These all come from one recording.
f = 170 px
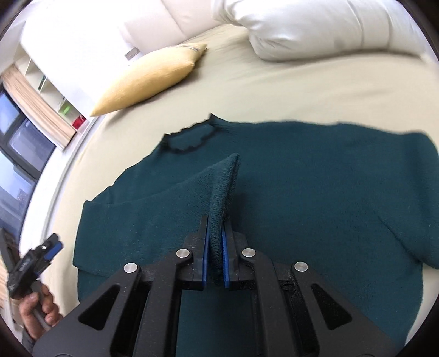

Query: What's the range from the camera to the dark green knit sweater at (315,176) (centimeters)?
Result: About 16.1 centimetres
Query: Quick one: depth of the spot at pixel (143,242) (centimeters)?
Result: About 20.6 centimetres
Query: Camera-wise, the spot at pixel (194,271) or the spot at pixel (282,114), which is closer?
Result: The spot at pixel (194,271)
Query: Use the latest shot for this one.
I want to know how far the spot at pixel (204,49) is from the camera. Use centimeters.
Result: About 64.2 centimetres
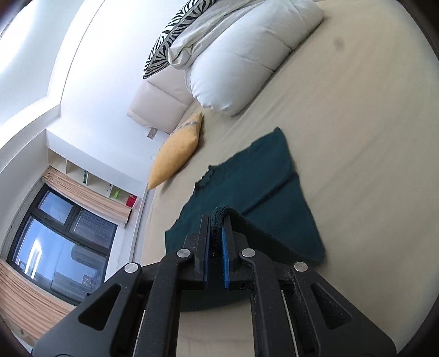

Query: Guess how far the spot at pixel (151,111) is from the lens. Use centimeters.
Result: About 201.4 centimetres
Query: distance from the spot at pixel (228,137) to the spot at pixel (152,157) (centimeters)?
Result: About 210.9 centimetres
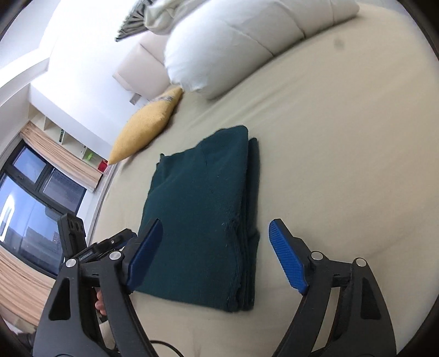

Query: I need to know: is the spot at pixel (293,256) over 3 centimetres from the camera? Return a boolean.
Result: True
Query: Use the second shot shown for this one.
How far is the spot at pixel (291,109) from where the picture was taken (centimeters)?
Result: About 38.4 centimetres
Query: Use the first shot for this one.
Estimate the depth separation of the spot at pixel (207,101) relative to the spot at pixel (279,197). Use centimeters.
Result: About 17.7 centimetres
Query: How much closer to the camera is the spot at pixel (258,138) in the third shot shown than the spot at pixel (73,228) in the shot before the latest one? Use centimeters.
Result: 174.8 centimetres
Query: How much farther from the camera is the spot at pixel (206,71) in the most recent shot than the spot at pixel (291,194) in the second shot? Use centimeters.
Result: 7.9 centimetres
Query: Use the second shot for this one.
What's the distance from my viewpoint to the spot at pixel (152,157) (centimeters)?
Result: About 248.4 centimetres
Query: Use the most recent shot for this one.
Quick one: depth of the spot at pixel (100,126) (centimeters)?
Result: About 196.7 centimetres
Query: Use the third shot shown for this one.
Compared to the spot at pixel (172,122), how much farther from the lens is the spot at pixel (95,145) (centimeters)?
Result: About 138.6 centimetres
